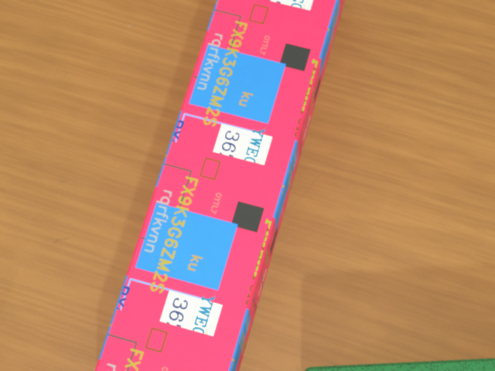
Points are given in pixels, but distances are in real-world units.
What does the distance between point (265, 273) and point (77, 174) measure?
0.283ft

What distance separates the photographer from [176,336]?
0.34 meters

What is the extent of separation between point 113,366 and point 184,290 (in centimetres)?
3.5

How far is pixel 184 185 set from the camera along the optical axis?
355 mm

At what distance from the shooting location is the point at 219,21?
1.230 ft

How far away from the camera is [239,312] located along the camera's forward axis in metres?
0.34

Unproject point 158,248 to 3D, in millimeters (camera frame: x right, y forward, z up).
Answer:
(-31, 349, -22)

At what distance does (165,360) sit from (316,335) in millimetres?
65

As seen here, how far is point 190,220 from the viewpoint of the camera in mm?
351

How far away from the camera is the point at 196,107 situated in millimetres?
364

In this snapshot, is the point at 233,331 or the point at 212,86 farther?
the point at 212,86

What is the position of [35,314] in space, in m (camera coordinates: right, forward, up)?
(-0.081, 0.379, -0.049)

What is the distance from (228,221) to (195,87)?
0.174 ft

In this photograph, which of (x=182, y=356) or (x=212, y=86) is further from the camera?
(x=212, y=86)

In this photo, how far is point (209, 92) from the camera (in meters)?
0.37

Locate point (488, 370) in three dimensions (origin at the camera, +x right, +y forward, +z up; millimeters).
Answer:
(82, 338, -63)

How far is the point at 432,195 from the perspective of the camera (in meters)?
0.39

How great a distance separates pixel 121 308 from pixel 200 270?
3.0 cm

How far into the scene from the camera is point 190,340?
33.8 cm
